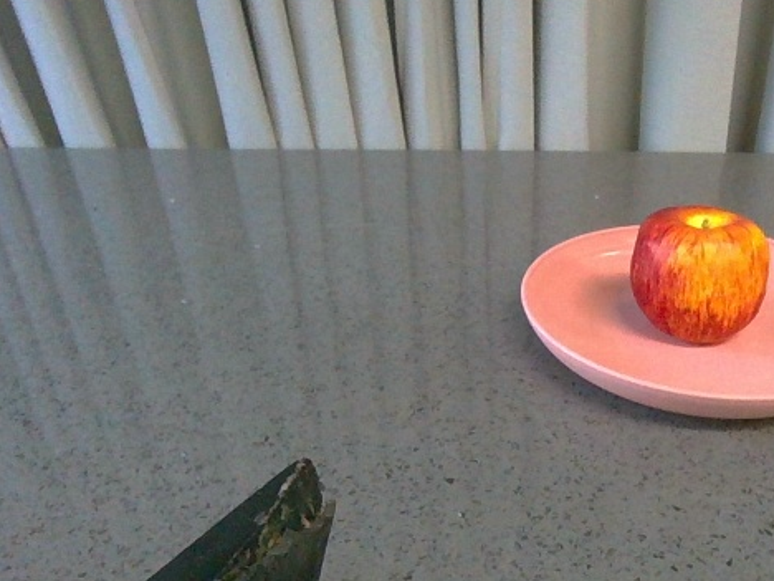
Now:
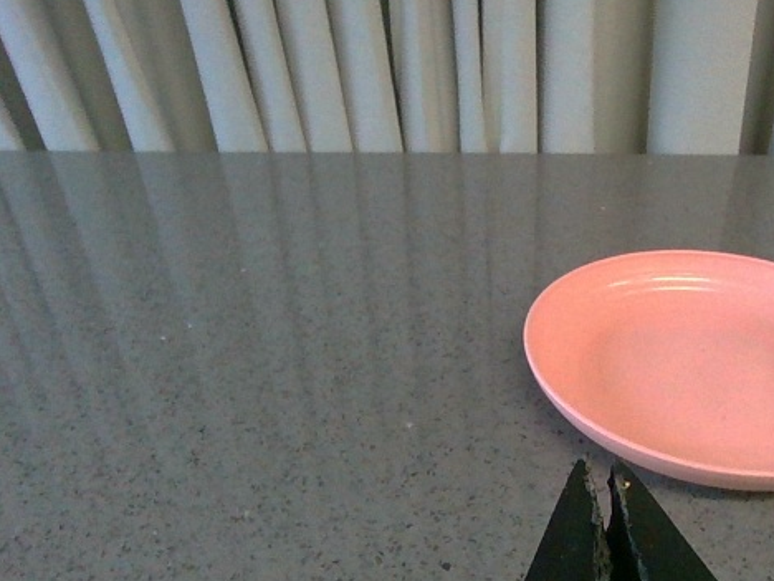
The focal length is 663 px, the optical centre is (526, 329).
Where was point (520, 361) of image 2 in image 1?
[517, 319]
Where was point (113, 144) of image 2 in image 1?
[128, 141]
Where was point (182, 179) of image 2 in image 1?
[196, 172]
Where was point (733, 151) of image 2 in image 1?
[721, 149]
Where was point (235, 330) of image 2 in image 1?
[251, 295]
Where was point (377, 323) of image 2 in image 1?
[384, 290]
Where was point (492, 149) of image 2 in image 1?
[491, 147]
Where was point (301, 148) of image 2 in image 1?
[309, 145]
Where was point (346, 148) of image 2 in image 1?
[352, 145]
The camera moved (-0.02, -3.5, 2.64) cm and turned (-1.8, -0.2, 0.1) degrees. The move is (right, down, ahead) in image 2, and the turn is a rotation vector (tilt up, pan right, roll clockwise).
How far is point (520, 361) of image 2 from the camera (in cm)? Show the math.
Same point in image 1: (517, 319)
Lens distortion: small
Without the rotation = (517, 319) rotated by (1.8, 0.2, -0.1) degrees = (519, 298)
Shift in y = 298 - 361 = -63 px
Pixels from centre = 298 - 329 = -31 px
Depth = (focal length * move down - pixels from centre * move ahead) / shift = (663 * (-3.5) - (-31) * 2.64) / (-63) = (-2320.5 - (-81.84)) / (-63) = -2238.66 / (-63) = 35.5 cm
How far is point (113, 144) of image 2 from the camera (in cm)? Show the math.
Same point in image 1: (128, 141)
Lens distortion: small
Without the rotation = (128, 141) rotated by (1.8, 0.2, -0.1) degrees = (127, 119)
Shift in y = 119 - 144 = -25 px
Pixels from centre = 119 - 329 = -210 px
Depth = (focal length * move down - pixels from centre * move ahead) / shift = (663 * (-3.5) - (-210) * 2.64) / (-25) = (-2320.5 - (-554.4)) / (-25) = -1766.1 / (-25) = 70.6 cm
